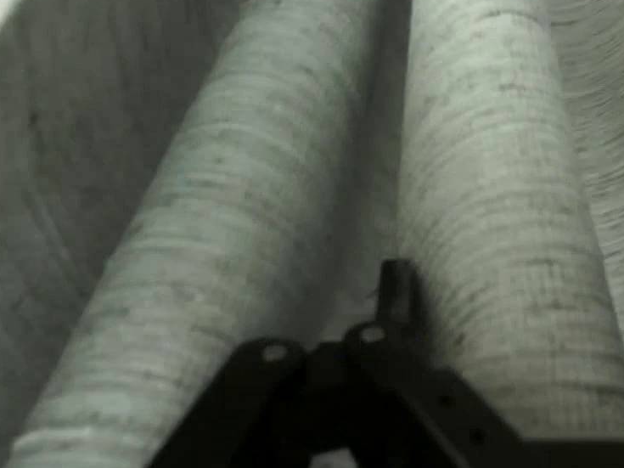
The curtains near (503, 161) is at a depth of 16 cm.
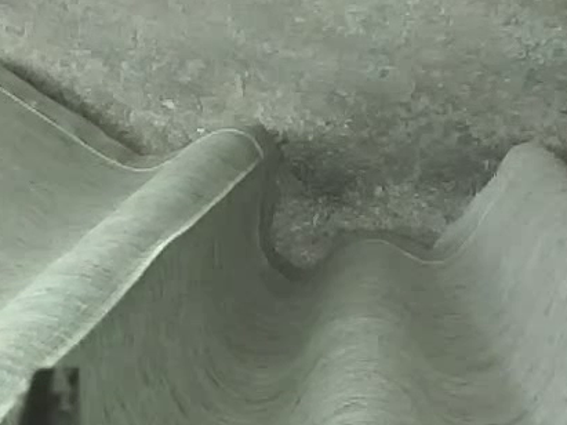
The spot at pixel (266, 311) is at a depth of 107 cm.
